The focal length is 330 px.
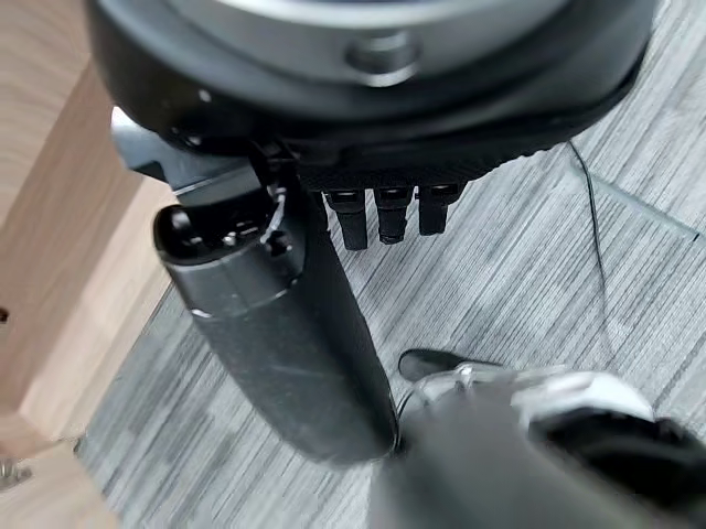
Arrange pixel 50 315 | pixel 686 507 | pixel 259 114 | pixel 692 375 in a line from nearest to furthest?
1. pixel 259 114
2. pixel 686 507
3. pixel 692 375
4. pixel 50 315

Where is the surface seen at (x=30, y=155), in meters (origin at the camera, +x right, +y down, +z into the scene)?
(-0.524, -0.195, 0.538)

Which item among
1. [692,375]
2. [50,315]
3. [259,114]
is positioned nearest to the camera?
[259,114]

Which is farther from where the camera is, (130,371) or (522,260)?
(130,371)

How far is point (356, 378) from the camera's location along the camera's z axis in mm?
88

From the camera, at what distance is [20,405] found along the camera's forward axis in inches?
23.09

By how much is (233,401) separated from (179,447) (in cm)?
14.3

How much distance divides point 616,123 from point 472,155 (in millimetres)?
607

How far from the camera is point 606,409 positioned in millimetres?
168

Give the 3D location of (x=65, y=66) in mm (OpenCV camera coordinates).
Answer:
(-431, -315, 495)

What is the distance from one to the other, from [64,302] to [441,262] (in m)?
0.640

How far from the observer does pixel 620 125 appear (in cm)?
49.6

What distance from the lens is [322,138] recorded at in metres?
0.056

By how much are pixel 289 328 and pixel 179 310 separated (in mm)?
619

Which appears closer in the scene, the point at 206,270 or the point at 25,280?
the point at 206,270

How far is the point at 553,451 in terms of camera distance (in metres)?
0.127

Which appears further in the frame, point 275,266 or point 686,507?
point 686,507

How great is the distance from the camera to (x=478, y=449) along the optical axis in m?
0.122

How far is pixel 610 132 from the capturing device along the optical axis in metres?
0.498

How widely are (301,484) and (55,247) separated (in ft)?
1.916

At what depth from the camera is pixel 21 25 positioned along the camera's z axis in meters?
0.419

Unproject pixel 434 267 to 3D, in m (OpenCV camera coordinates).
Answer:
(0.135, -0.013, 0.544)

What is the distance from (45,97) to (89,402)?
20.53 inches
